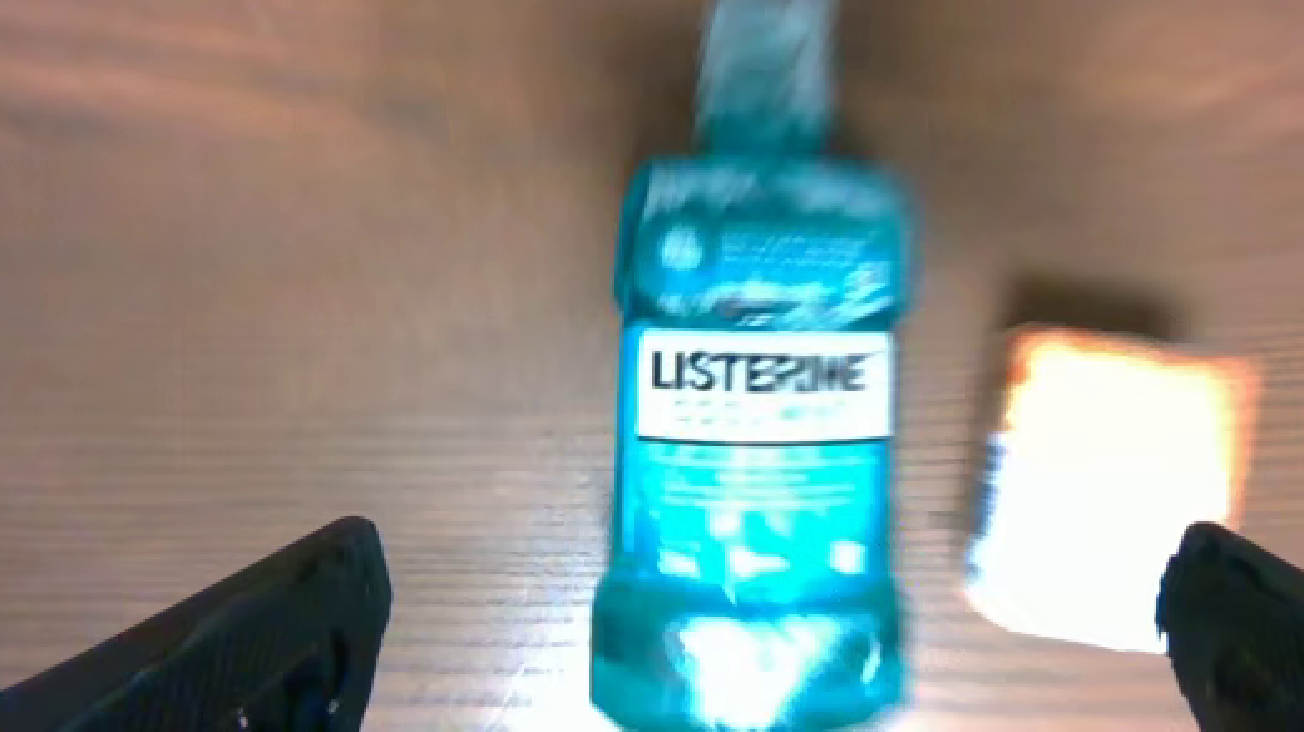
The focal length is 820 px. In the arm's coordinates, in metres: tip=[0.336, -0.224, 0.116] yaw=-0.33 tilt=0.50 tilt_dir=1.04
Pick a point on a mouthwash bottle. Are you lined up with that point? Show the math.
Mouthwash bottle: pixel (746, 605)
Spot straight below the gripper: (729, 464)
Offset right in the picture ≈ 0.004 m
Offset up in the picture ≈ -0.027 m
Picture right, in the arm's axes = (cos(yaw), sin(yaw)) = (cos(-0.33), sin(-0.33)) = (0.946, -0.324)
Picture up, in the arm's axes = (-sin(yaw), cos(yaw)) = (0.324, 0.946)
Move = offset right · picture right + offset up · picture up = 0.004 · (0.946, -0.324) + (-0.027) · (0.324, 0.946) = (-0.005, -0.027) m
Target = tip + move = (0.336, -0.224) + (-0.005, -0.027) = (0.331, -0.251) m
Distance to move = √((-0.005)² + (-0.027)²) = 0.027 m
Lined up (within 0.02 m)? 0.027 ≥ 0.02, so no
